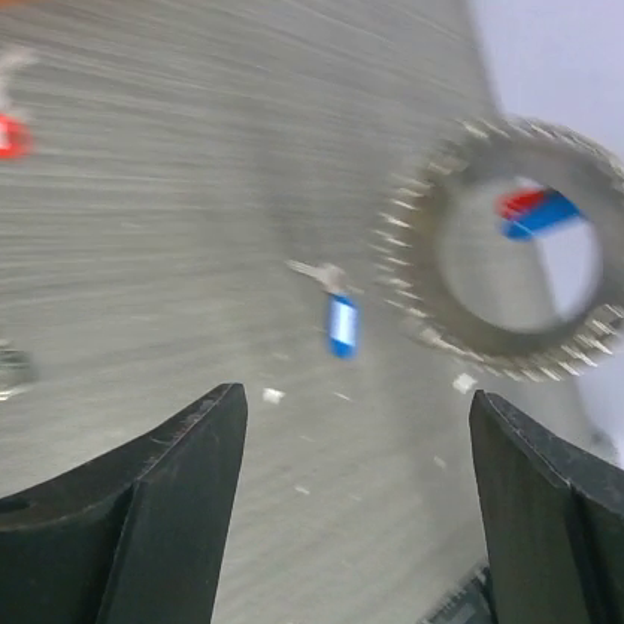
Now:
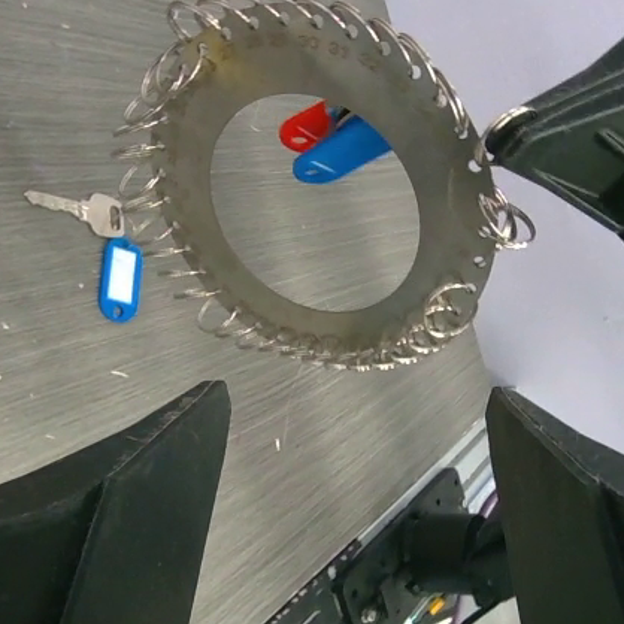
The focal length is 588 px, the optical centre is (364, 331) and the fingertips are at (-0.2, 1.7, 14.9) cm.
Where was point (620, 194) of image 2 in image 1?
out of view
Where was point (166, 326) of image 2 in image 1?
[370, 362]
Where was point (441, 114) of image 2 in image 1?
[616, 192]
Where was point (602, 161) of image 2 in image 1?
out of view
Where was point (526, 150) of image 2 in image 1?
out of view
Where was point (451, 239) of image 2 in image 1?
[617, 279]
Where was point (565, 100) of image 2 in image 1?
out of view
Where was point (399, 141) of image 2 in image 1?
[586, 207]
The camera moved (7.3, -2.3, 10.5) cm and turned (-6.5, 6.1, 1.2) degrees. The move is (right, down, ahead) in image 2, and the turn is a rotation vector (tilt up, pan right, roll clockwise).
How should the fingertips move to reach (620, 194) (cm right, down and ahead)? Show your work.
Same point in image 1: out of view, so can't triangulate
Depth ~ 22.6 cm
Right of the camera = (x - centre x) * depth / focal length = (620 - 364) * 22.6 / 588 = 9.8 cm
Down from the camera = (y - centre y) * depth / focal length = (194 - 331) * 22.6 / 588 = -5.3 cm
Offset = (right, down, depth) - fingertips = (9.8, -5.3, 22.6) - (-0.2, 1.7, 14.9) = (10.0, -7.0, 7.7) cm
Between the fingers? no
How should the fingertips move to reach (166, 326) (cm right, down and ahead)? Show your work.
Same point in image 1: (370, 362)
Lens distortion: small
With the camera's turn undone = (370, 362) rotated by (6.5, -6.1, -1.2) degrees = (307, 296)
Shift in x = 307 - 166 = 141 px
Pixels from centre = 307 - 364 = -57 px
Depth = (focal length * move right - pixels from centre * move ahead) / shift = (588 * 7.3 - (-57) * 10.5) / 141 = (4292.4 - (-598.5)) / 141 = 4890.9 / 141 = 34.7 cm
Right of the camera = (x - centre x) * depth / focal length = (166 - 364) * 34.7 / 588 = -11.7 cm
Down from the camera = (y - centre y) * depth / focal length = (326 - 331) * 34.7 / 588 = -0.3 cm
Offset = (right, down, depth) - fingertips = (-11.7, -0.3, 34.7) - (-0.2, 1.7, 14.9) = (-11.5, -2.0, 19.8) cm
Between the fingers? no
